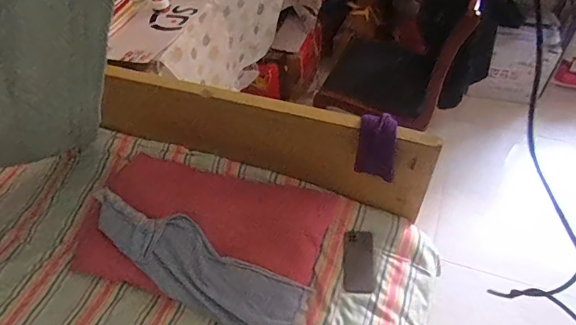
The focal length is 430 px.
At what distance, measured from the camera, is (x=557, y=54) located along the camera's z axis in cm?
210.5

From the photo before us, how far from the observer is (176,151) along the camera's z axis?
1.347 m

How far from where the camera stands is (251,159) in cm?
128.6

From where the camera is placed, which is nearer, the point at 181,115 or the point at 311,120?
the point at 311,120

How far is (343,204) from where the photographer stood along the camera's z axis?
122.5cm

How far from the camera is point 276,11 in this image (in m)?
1.958

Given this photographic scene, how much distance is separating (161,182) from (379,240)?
2.049 ft

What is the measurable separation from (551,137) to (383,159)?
5.512ft

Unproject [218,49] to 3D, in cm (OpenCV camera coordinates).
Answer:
(-24.5, -39.8, 151.8)

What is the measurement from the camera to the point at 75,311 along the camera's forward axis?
3.638ft

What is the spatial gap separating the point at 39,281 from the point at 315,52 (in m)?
1.567

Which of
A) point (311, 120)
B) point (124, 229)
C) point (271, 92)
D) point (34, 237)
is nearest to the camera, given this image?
point (311, 120)

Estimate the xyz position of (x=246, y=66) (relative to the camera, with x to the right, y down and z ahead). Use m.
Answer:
(-0.179, -0.414, 1.851)

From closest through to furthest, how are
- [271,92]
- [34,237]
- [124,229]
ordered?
[124,229] < [34,237] < [271,92]

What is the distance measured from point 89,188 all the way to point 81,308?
37.9 centimetres

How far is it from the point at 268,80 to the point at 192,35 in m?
0.690

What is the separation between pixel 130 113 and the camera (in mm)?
1327

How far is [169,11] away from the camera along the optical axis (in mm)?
1337

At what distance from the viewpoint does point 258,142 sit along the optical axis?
1.189 m

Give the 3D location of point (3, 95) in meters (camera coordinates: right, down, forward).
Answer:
(-0.594, -0.140, 0.898)

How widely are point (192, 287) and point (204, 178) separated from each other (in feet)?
0.979

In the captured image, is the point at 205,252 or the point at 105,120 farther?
the point at 105,120
